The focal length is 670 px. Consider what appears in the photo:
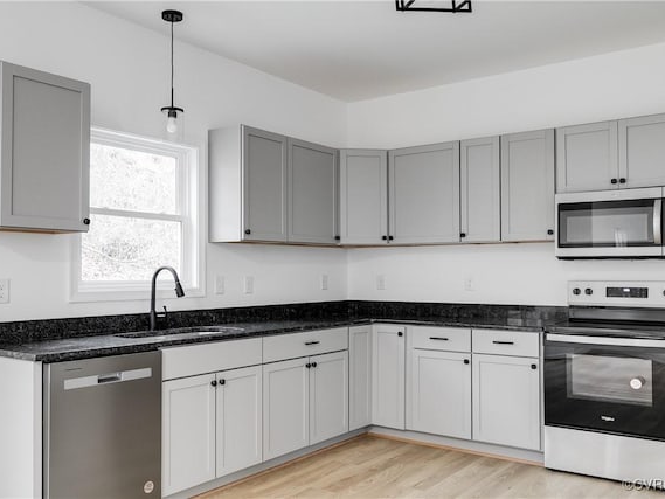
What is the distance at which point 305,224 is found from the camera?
181 inches

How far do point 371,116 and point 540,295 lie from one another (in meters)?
1.96

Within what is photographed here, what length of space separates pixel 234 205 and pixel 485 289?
192 centimetres

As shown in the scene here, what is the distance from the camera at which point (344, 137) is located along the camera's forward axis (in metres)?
5.50

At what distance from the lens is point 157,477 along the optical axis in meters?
3.13

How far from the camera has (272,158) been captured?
4.32 meters

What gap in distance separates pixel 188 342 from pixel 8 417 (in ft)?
2.87

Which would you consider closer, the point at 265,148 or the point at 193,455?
the point at 193,455

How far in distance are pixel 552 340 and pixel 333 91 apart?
250 centimetres

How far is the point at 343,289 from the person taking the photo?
545 centimetres

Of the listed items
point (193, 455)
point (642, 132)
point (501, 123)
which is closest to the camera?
point (193, 455)

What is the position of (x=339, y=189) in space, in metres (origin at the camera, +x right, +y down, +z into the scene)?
(0.05, -0.44, 4.91)

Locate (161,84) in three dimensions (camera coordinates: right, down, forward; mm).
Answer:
(-1002, -968, 3914)

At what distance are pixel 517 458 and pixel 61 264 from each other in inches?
115

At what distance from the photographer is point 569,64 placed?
14.8ft

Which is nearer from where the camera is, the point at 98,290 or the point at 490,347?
the point at 98,290

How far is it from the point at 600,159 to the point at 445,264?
1.36 meters

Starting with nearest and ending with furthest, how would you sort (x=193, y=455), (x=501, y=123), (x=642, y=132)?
(x=193, y=455), (x=642, y=132), (x=501, y=123)

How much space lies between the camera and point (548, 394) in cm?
396

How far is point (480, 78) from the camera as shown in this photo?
487 centimetres

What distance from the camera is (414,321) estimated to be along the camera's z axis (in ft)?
14.8

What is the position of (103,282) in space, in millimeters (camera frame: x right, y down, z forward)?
(-1251, 179, 3634)

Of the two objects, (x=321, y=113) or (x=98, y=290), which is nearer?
(x=98, y=290)
